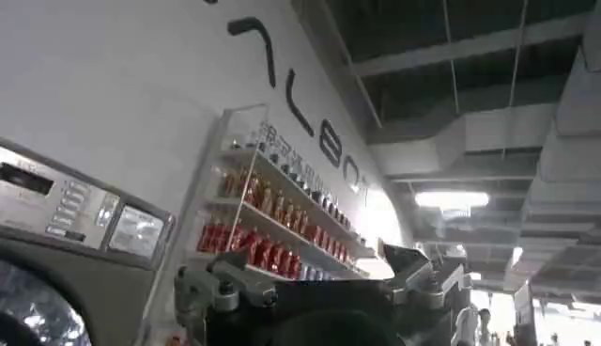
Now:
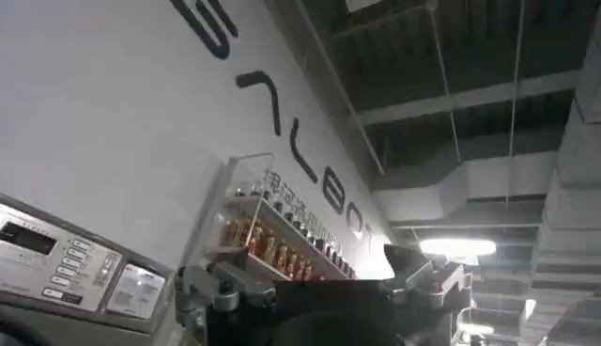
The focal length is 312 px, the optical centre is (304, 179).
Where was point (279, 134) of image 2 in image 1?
[274, 86]
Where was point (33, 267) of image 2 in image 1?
[33, 206]
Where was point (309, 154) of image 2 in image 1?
[305, 107]
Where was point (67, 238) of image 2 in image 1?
[63, 179]
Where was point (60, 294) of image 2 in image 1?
[63, 232]
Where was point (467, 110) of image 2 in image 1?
[468, 60]
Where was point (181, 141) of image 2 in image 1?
[173, 92]
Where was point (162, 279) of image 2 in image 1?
[161, 222]
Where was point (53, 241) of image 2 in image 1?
[51, 182]
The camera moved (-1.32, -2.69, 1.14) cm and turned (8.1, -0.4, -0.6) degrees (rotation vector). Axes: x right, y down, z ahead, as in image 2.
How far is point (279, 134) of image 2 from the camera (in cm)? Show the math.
Match in image 1: (274, 86)
Lens distortion: small
With the camera's turn undone = (274, 86) rotated by (-8.1, 0.4, 0.6) degrees = (278, 132)
Parallax in y = 132 − 134 = -2 px, too small to triangulate
Depth by eye ≈ 273.4 cm
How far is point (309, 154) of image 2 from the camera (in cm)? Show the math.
Match in image 1: (305, 107)
Lens distortion: small
With the camera's turn undone = (305, 107) rotated by (-8.1, 0.4, 0.6) degrees = (308, 152)
Parallax in y = 152 − 154 = -2 px, too small to triangulate
Depth by eye ≈ 319.8 cm
